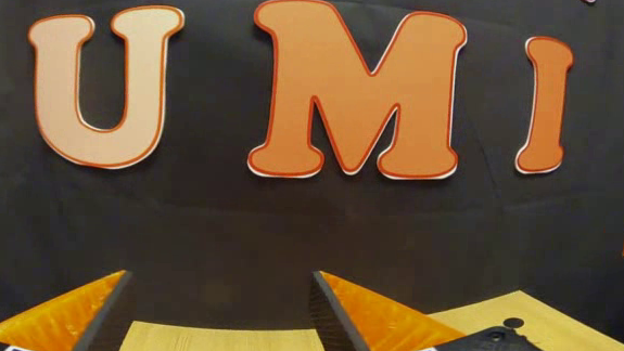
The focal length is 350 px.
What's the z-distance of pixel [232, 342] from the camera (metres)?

0.598

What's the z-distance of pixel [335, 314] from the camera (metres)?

0.123

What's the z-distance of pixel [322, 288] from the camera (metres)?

0.145

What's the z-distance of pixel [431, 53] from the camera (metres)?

0.515

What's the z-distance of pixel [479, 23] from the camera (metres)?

0.515

